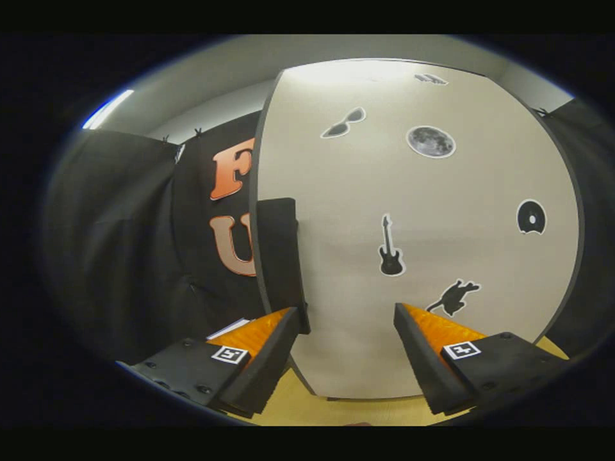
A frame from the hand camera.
Q: How far is the spot at pixel (x=182, y=137) beyond the spot at pixel (x=250, y=262) as seen from the camera?
1. 117 millimeters
2. 250 millimeters
3. 530 millimeters
4. 55 millimeters
A: 2
Q: Please give distance of the spot at pixel (x=201, y=153) from the spot at pixel (x=250, y=262).
1. 3567 millimeters
2. 1656 millimeters
3. 769 millimeters
4. 357 millimeters
A: 3
Q: How far is the spot at pixel (x=201, y=153) from me, looking through this camera?
1. 2083 millimeters
2. 1023 millimeters
3. 502 millimeters
A: 2
Q: How far from the camera would you say the spot at pixel (x=221, y=143) is?
1. 983 millimeters
2. 683 millimeters
A: 1
Q: The spot at pixel (x=254, y=279) is how far from the camera?
1. 898 millimeters
2. 546 millimeters
A: 1
